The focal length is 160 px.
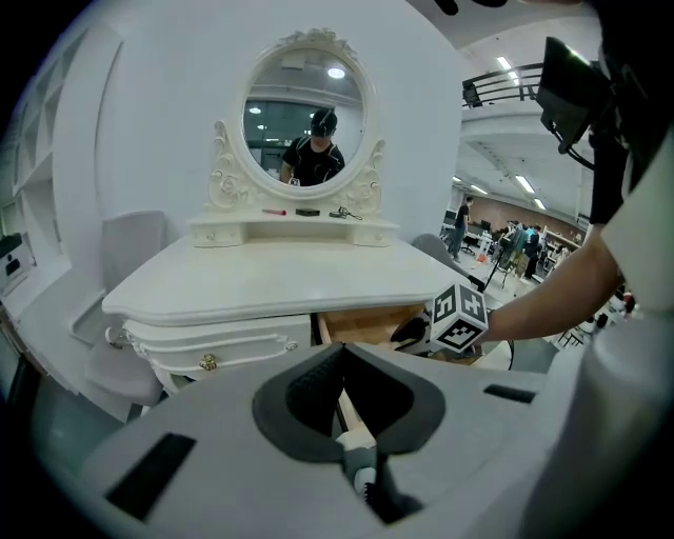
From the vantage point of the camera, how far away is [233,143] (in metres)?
0.39

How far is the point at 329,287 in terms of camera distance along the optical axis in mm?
323

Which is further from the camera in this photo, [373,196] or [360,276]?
[373,196]

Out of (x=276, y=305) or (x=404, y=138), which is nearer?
(x=276, y=305)

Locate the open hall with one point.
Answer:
(506, 226)

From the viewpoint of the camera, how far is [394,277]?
1.312 feet

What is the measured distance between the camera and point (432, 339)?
209 mm

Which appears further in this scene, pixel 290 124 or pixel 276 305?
pixel 290 124

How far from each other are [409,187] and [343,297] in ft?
2.16

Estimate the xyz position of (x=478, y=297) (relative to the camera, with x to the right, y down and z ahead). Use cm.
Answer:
(22.5, 4.9, 20.6)

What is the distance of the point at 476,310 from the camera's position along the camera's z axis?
189 millimetres

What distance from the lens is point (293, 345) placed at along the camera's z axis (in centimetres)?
28.6

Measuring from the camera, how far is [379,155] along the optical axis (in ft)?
1.80

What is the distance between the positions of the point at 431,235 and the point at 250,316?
95.5 cm

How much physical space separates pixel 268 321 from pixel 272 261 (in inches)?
7.32

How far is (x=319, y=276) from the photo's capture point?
1.191 feet

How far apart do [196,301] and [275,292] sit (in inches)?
5.97

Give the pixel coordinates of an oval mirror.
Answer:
(304, 121)

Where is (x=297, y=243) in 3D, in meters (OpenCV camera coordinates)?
(-0.144, -0.081, 0.535)
